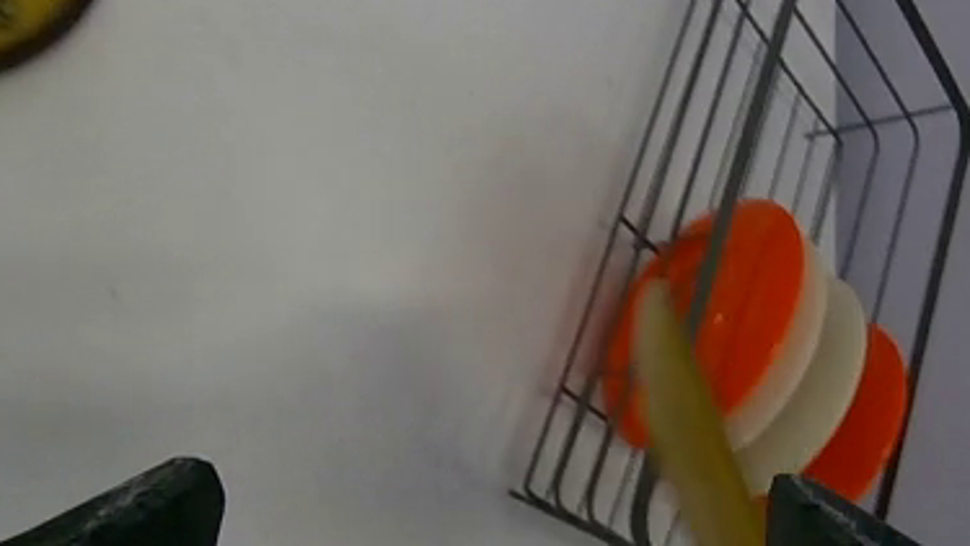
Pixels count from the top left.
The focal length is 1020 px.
The orange plate at <764, 260> lies roughly 39.3 centimetres from the fingertips.
